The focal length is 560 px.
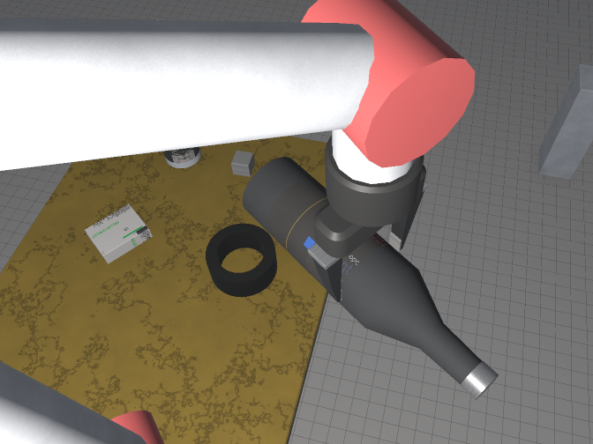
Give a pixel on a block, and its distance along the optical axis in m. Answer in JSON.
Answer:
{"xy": [243, 163], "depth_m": 1.021}

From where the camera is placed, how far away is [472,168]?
7.060ft

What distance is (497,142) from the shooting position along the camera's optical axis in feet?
7.300

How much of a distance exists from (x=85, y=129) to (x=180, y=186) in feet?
2.716

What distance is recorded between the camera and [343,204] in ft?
1.318

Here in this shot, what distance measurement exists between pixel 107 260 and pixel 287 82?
2.473 feet

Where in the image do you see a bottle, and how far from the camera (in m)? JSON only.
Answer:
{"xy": [365, 273], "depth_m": 0.509}

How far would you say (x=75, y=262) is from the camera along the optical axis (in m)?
0.953

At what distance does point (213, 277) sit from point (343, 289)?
416 mm

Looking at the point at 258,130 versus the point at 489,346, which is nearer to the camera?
the point at 258,130

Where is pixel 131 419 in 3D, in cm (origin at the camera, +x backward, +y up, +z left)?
(-59.1, -20.7, 17.2)

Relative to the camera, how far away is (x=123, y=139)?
0.774 feet

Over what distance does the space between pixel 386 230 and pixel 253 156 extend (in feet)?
3.451

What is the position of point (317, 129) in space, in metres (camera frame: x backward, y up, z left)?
(-0.305, 0.050, -0.011)

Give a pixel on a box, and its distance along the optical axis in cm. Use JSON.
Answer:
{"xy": [118, 233], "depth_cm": 95.0}

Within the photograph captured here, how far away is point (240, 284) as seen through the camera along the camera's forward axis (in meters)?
0.870

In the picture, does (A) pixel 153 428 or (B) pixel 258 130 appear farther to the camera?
(A) pixel 153 428

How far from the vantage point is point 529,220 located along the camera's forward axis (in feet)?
6.573

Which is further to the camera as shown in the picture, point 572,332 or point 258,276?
point 572,332

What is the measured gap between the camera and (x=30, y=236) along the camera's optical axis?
98.8 cm
